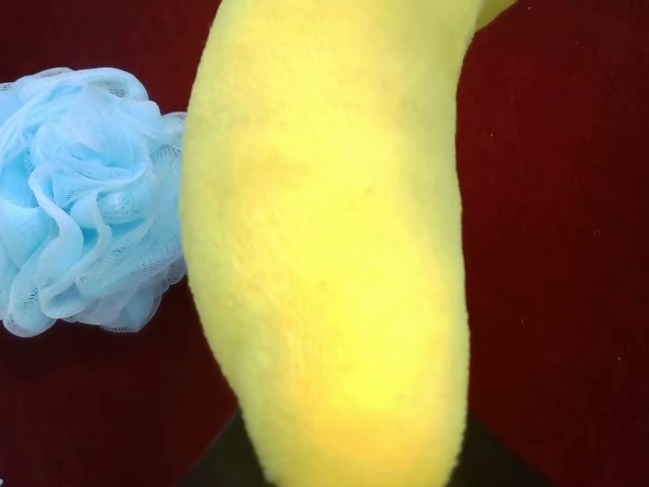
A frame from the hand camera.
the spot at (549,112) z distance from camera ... 35.2 cm
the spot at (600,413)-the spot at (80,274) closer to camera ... the spot at (80,274)
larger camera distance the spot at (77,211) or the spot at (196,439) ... the spot at (77,211)
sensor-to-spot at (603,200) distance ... 34.4 cm
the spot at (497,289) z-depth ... 34.4 cm
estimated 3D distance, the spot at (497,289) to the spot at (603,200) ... 7.6 cm
